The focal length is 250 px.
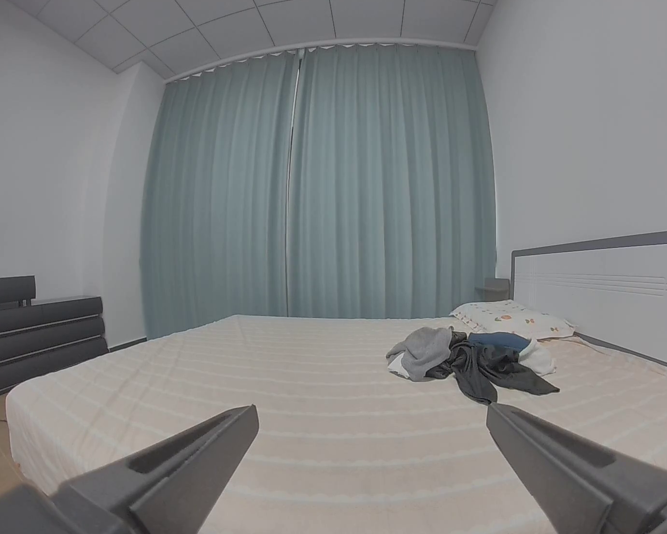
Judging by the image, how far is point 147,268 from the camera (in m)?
2.271

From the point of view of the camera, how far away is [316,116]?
1994 mm

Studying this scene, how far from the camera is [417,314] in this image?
1.832 metres

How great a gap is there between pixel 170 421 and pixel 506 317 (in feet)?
4.120

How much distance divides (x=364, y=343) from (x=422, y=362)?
420 millimetres

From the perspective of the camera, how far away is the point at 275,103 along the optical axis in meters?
2.057

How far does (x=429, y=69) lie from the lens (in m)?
1.851

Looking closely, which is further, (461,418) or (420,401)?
(420,401)

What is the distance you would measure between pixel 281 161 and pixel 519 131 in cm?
181.6

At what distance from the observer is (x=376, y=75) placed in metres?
1.927

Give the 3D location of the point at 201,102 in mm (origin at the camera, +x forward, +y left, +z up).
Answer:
(2207, 1392, 1686)

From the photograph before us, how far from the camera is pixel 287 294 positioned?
1997 millimetres

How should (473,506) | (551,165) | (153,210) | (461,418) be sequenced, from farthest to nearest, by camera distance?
(153,210) > (551,165) > (461,418) > (473,506)

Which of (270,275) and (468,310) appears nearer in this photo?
(468,310)

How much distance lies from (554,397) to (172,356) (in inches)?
48.33

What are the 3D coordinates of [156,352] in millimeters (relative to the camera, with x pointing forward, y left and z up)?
(871, 720, -321)

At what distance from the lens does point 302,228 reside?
6.522 ft

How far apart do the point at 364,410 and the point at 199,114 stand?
113.89 inches

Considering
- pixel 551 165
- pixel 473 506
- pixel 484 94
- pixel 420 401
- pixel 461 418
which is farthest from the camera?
pixel 484 94

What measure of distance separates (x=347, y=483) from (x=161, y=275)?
8.532 ft

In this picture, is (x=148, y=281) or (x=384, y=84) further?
(x=148, y=281)

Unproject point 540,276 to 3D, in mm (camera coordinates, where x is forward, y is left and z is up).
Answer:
(1111, -1149, -35)

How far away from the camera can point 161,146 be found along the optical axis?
227.3 cm
